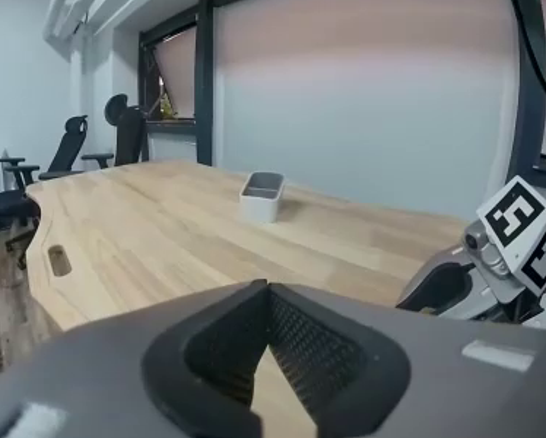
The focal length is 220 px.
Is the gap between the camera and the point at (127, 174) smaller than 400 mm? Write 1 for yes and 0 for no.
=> 0
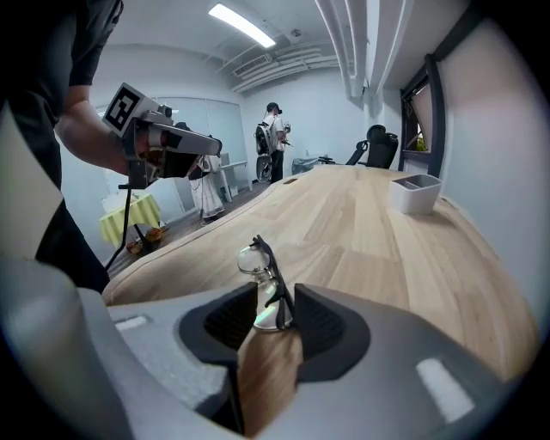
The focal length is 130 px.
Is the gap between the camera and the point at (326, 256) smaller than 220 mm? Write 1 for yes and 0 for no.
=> 1
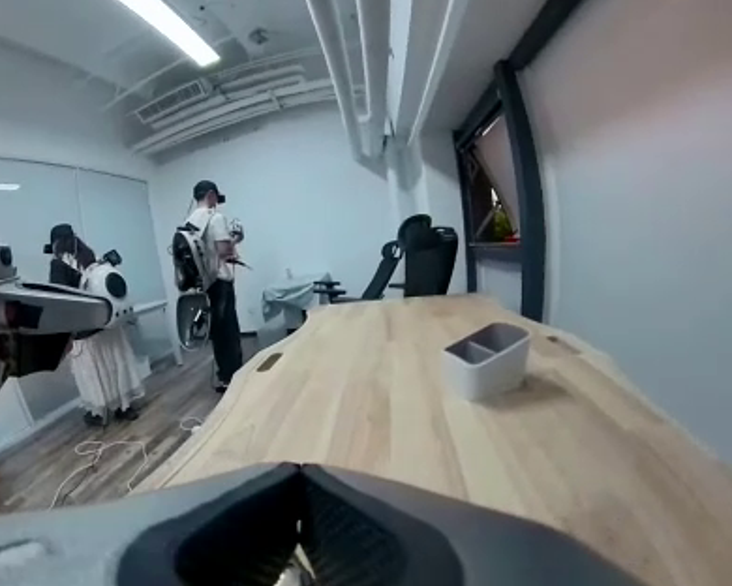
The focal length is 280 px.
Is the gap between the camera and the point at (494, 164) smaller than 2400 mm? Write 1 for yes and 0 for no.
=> 1
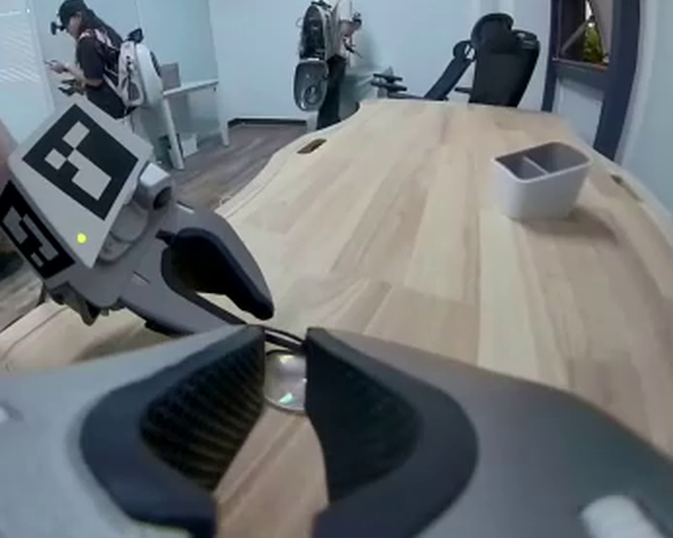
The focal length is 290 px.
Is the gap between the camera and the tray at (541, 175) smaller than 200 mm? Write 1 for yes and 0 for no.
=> 0
